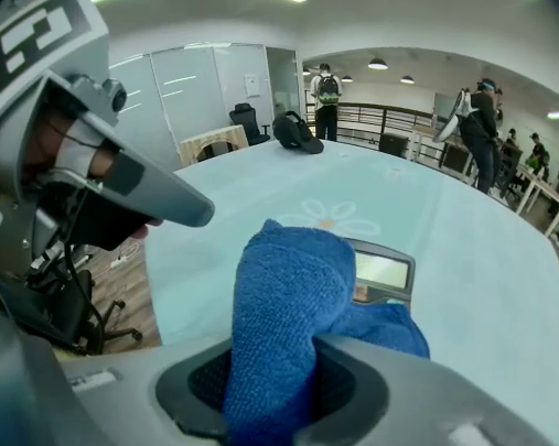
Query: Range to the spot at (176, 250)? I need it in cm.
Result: Maybe 22.9 cm.
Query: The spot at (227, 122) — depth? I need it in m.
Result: I'd say 2.955 m.
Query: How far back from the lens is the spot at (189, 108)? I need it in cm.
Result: About 242.2 cm.
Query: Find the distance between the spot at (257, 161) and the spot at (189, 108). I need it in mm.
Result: 2987 mm
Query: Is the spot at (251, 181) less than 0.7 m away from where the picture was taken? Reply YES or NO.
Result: YES
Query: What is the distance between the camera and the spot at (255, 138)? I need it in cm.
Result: That's 298.1 cm.
